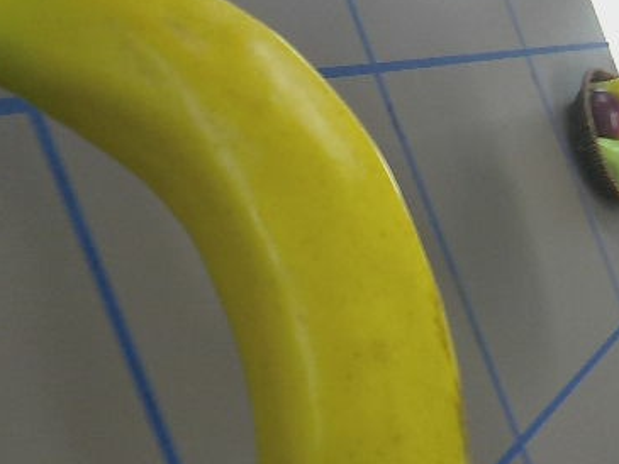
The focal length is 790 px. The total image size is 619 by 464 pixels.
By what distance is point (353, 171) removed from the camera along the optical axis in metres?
0.161

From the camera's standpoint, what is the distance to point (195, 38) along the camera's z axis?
0.529 ft

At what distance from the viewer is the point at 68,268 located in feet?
1.494

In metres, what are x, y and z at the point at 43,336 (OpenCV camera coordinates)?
(-0.146, 0.057, 0.432)

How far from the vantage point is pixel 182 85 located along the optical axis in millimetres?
157

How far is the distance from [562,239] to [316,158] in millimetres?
896

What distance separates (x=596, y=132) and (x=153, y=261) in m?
0.780

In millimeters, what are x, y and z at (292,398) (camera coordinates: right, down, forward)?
(-3, 33, 153)

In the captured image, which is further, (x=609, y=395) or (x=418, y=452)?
(x=609, y=395)

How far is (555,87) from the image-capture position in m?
1.119

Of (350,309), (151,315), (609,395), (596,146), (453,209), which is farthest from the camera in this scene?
(596,146)

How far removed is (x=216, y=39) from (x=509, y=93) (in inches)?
34.95

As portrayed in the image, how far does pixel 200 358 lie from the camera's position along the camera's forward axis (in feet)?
1.671

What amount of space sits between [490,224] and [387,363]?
2.402ft

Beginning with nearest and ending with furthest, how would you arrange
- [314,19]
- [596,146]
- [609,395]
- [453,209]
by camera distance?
[314,19] → [453,209] → [609,395] → [596,146]

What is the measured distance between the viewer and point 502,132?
0.948 m

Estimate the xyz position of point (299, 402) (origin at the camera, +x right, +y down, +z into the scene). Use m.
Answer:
(-0.002, 0.033, 0.152)

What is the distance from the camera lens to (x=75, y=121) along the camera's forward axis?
0.178 meters

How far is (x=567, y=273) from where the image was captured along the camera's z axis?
0.978m

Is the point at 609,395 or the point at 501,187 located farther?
the point at 609,395

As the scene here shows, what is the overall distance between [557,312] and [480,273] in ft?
0.540

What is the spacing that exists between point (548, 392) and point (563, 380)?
4.6 cm

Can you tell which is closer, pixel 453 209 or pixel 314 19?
pixel 314 19
